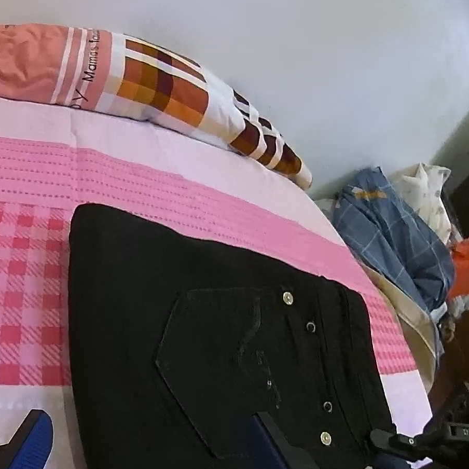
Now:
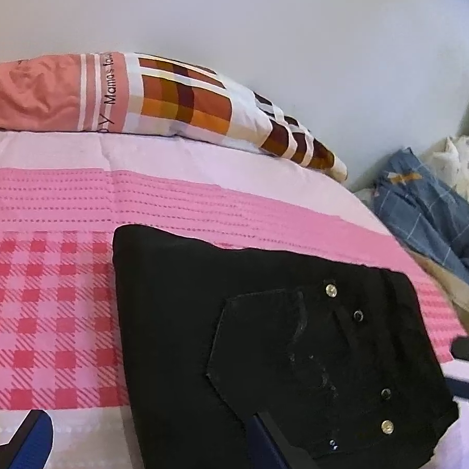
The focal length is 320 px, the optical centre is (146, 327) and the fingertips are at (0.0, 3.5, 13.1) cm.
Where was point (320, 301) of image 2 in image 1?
[275, 305]
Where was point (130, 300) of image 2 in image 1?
[83, 280]
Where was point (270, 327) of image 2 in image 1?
[220, 324]
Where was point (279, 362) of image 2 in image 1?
[228, 361]
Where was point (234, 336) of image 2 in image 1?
[183, 328]
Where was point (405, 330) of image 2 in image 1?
[354, 345]
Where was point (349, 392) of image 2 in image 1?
[292, 400]
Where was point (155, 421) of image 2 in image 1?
[101, 405]
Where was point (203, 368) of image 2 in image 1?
[152, 357]
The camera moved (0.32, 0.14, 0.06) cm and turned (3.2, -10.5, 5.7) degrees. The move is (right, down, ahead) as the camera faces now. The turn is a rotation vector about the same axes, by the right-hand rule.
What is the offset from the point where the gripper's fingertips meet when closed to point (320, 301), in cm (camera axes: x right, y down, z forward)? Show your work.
Same point in image 1: (275, 305)
Lens distortion: too large to triangulate
Estimated depth ~ 22.2 cm
Right of the camera ~ 13.5 cm
Down from the camera ~ -2.1 cm
From the fingertips = (right, down, depth) - fingertips = (13.5, -2.1, 22.2) - (0.0, 3.5, 13.1) = (13.5, -5.6, 9.1) cm
Between the fingers? no
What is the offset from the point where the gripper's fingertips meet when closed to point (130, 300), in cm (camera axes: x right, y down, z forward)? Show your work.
Same point in image 1: (83, 280)
Lens distortion: small
Without the rotation = (83, 280) rotated by (-3.2, 10.5, -5.7) degrees = (139, 302)
Disparity in x = 139 - 130 = 9 px, too small to triangulate
Estimated depth ~ 20.1 cm
Right of the camera = (x - centre x) * depth / focal length = (130 - 146) * 20.1 / 320 = -1.0 cm
Down from the camera = (y - centre y) * depth / focal length = (300 - 327) * 20.1 / 320 = -1.7 cm
From the fingertips = (right, down, depth) - fingertips = (-1.0, -1.7, 20.1) - (0.0, 3.5, 13.1) = (-1.0, -5.2, 7.0) cm
Between the fingers? no
